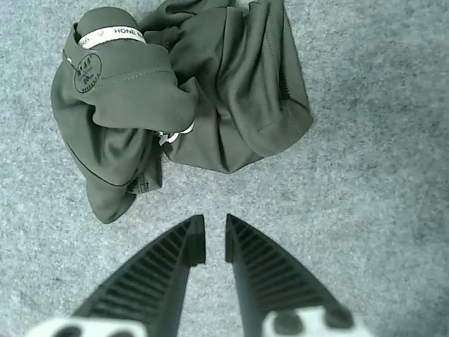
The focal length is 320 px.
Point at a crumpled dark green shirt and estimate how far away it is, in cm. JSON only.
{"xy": [210, 98], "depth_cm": 20.5}
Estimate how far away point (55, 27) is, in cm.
22.6
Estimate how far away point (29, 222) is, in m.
0.253
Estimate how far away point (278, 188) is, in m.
0.219
